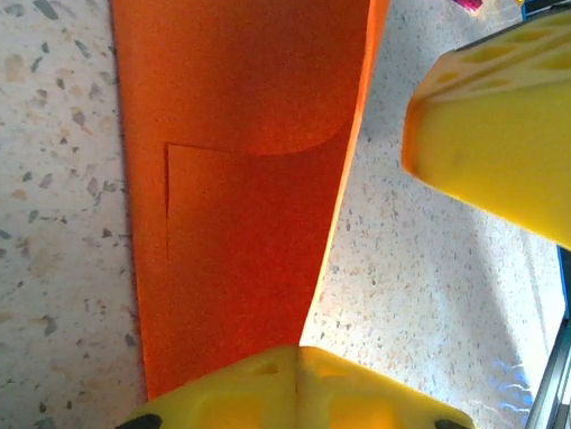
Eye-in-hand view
In this picture, how far from the camera is the spot at (396, 158)? Round it. Reply in plain English.
The spot at (396, 158) sits about 20 cm away.
what depth is the spot at (65, 423) at
Round it. Reply in plain English.
About 8 cm from the camera.
Along the viewing direction, how far away is the spot at (531, 293)? Round it. Reply in plain English.
Estimated at 40 cm.
What's farther from the viewpoint: the spot at (495, 400) or the spot at (112, 344)? Reply in plain English.
It would be the spot at (495, 400).
Depth to the spot at (249, 270), please. Round it. Reply in plain English.
Somewhere near 10 cm.
Find the distance between the spot at (24, 119) and the camera. Round it. Reply in plain English.
About 8 cm from the camera.
Estimate how far the spot at (65, 423) lies from the spot at (531, 293) in the physical scene. Round it. Reply in plain English.
roughly 42 cm
